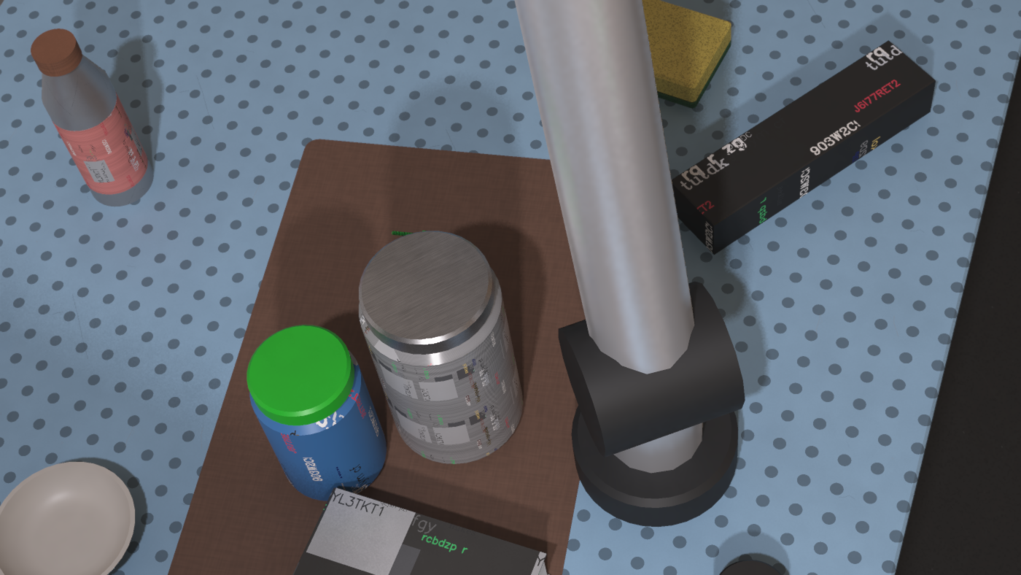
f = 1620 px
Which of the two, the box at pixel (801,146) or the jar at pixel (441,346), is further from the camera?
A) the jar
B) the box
B)

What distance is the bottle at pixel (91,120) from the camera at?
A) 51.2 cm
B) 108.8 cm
B)

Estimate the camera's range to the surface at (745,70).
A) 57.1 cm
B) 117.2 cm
B)

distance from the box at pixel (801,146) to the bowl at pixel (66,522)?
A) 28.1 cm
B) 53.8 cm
B)

